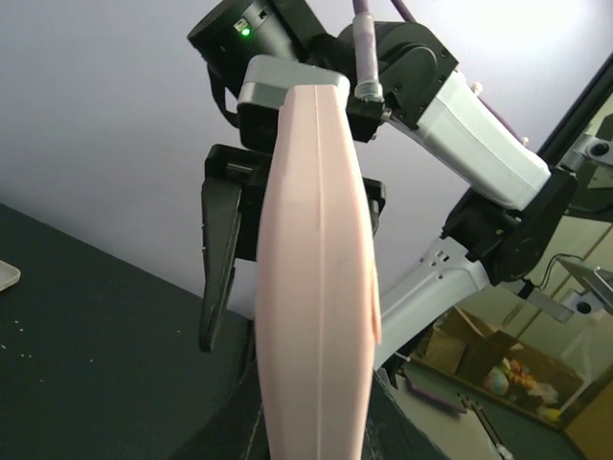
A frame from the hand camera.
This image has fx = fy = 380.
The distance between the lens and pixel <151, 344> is 51.0 centimeters.
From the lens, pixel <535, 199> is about 37.0 centimeters away.
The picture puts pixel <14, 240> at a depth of 54.0 centimeters.
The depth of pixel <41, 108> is 62.2 centimeters.
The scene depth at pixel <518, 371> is 277.0 centimeters.
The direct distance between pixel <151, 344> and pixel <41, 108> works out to 44.2 centimeters.
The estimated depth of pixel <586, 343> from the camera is 268.3 centimeters.
